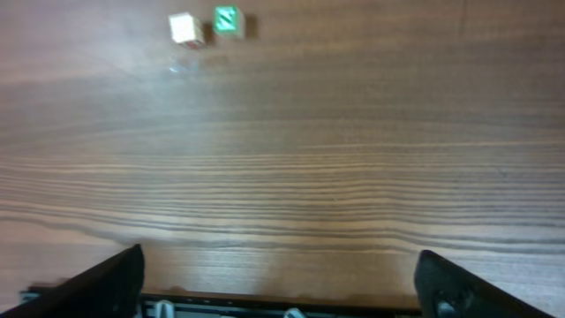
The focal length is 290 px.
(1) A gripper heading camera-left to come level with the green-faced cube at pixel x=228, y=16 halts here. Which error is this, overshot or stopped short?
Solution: stopped short
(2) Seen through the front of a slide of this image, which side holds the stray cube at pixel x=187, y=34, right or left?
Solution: left
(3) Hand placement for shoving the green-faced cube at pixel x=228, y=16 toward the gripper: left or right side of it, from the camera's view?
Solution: left
